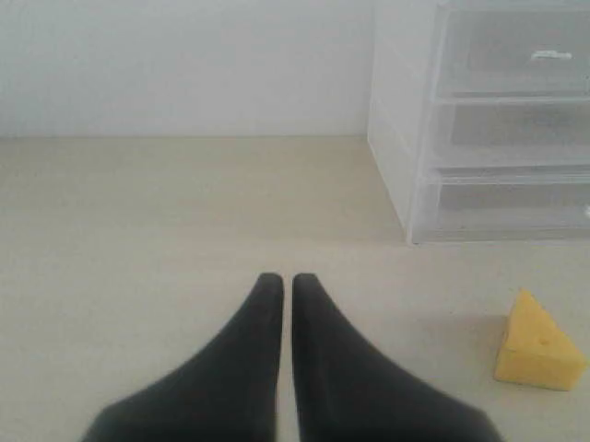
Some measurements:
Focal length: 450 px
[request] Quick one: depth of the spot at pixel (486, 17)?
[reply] ~356 millimeters.
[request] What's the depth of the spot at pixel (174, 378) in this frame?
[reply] ~66 millimeters.
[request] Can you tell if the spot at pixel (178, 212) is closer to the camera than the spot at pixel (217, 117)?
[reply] Yes.
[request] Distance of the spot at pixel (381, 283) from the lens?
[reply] ~411 millimeters.
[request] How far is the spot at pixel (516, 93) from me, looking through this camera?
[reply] ~390 millimeters.
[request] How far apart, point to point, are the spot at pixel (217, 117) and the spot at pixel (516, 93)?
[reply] ~423 millimeters.
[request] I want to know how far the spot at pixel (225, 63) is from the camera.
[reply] ~641 millimeters.
